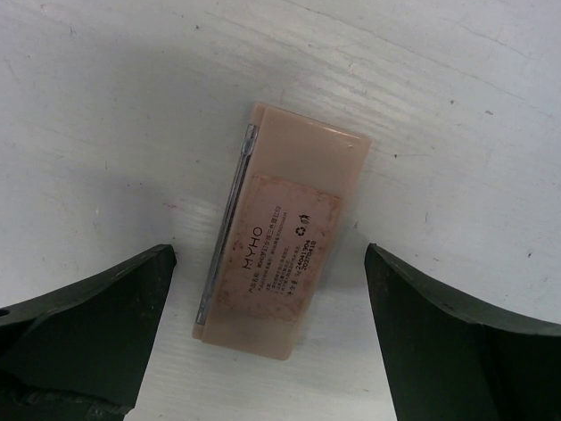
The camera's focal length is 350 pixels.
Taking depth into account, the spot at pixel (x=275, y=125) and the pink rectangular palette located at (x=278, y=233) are 4 cm apart.
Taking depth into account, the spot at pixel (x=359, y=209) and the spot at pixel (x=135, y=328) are 10 cm apart.
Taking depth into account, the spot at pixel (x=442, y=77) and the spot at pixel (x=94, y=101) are 13 cm apart.
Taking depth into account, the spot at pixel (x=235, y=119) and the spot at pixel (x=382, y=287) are 8 cm apart.
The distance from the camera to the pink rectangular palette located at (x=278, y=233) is 14 cm.
